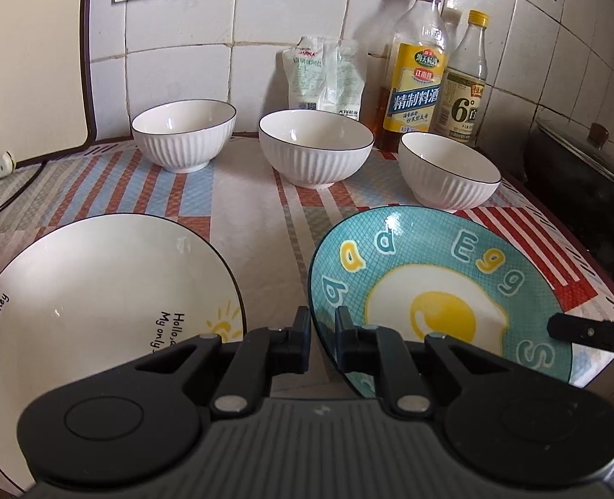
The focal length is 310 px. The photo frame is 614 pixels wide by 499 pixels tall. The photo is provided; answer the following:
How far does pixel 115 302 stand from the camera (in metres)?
0.180

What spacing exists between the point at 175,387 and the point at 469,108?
49.2 cm

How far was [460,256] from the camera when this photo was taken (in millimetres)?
247

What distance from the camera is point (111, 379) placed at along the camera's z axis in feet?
0.203

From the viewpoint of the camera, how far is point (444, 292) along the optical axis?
21.9cm

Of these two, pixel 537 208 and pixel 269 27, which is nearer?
pixel 269 27

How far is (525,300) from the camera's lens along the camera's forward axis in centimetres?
20.4

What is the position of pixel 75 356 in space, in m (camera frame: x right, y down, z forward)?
(-0.147, 0.068, 0.148)

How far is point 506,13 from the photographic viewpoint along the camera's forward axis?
0.338 meters

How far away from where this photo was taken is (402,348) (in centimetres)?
8.7

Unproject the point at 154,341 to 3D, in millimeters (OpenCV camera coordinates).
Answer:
(-92, 56, 166)

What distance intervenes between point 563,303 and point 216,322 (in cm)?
31.2

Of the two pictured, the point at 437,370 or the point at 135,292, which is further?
the point at 135,292

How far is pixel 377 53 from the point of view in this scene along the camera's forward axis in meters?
0.384

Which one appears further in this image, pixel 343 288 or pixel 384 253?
pixel 384 253

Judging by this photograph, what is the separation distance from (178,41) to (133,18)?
0.079 metres

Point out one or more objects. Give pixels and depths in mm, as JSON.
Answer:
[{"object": "pouch", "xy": [323, 79], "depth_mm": 373}, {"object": "white plate", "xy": [99, 292], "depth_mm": 182}, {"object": "teal plate", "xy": [434, 275], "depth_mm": 232}]

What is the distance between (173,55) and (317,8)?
204mm
